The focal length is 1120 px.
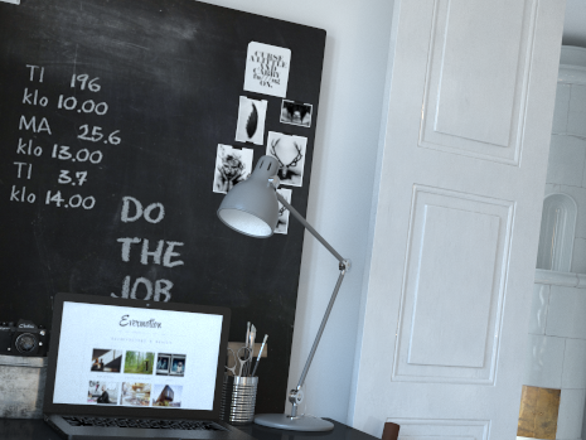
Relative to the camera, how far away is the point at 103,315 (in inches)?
111

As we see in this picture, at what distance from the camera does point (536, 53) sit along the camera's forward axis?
363 centimetres

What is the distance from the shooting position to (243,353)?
314 cm

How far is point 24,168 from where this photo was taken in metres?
3.07

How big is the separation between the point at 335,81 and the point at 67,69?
81cm

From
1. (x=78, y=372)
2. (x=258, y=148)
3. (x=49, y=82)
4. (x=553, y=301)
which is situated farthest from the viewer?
(x=553, y=301)

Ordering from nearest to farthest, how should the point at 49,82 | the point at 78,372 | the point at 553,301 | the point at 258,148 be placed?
the point at 78,372 < the point at 49,82 < the point at 258,148 < the point at 553,301

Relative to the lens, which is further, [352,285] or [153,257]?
[352,285]

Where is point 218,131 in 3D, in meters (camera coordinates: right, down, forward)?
(-0.21, -0.25, 3.27)

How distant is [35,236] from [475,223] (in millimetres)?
1330

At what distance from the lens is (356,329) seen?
138 inches

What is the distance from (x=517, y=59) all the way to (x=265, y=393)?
134cm

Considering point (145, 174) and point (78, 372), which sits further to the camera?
point (145, 174)

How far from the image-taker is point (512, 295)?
360 cm

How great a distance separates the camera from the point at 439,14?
11.3ft

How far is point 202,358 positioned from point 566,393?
168 inches

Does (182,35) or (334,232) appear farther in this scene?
(334,232)

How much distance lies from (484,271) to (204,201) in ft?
3.06

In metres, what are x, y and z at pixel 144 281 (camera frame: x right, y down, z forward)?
(-0.41, 0.17, 3.19)

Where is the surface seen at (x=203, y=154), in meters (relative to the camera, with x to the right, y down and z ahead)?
(-0.25, -0.18, 3.25)

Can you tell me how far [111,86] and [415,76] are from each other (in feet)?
2.92

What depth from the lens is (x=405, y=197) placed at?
3373mm

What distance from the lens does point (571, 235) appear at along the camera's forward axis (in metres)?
6.76
